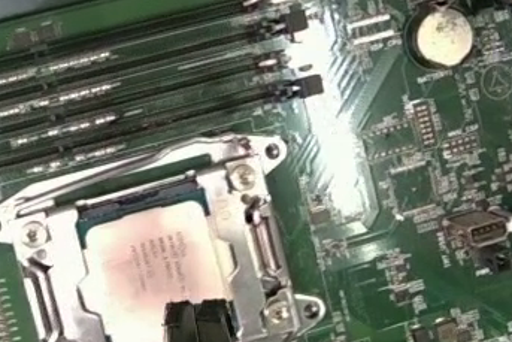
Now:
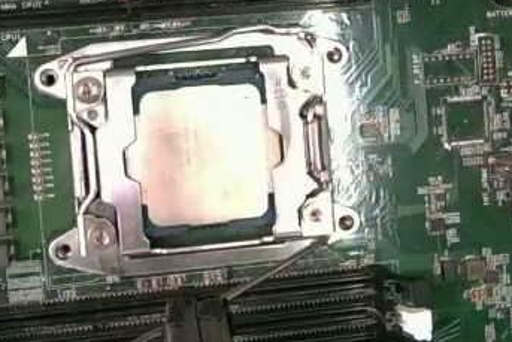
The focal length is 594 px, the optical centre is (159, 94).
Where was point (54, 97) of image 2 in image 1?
[2, 244]
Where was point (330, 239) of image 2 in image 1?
[298, 332]
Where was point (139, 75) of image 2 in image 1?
[81, 209]
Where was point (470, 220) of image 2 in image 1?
[434, 284]
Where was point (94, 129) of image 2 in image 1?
[47, 268]
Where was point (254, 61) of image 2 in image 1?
[193, 175]
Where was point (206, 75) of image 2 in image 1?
[149, 194]
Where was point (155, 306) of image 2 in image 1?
out of view
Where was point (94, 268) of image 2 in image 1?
out of view
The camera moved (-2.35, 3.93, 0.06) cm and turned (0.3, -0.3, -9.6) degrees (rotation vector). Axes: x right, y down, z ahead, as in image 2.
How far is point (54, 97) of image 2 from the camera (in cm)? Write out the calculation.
Match in image 1: (2, 244)
Lens distortion: small
Without the rotation = (2, 244) rotated by (-0.3, 0.3, 9.6) degrees = (-18, 219)
Parallax in y = 219 - 97 = 122 px
Pixels from centre = 219 - 94 = 125 px
Depth = (focal length · move down - pixels from centre · move ahead) / parallax = (594 · 3.93 - 125 · 0.06) / 122 = (2334.42 - 7.5) / 122 = 2326.92 / 122 = 19.1 cm
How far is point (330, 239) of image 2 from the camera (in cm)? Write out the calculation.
Match in image 1: (298, 332)
Lens distortion: small
Without the rotation = (298, 332) rotated by (-0.3, 0.3, 9.6) degrees = (260, 356)
Parallax in y = 356 - 239 = 117 px
Pixels from centre = 356 - 94 = 262 px
Depth = (focal length · move down - pixels from centre · move ahead) / parallax = (594 · 3.93 - 262 · 0.06) / 117 = (2334.42 - 15.72) / 117 = 2318.7 / 117 = 19.8 cm
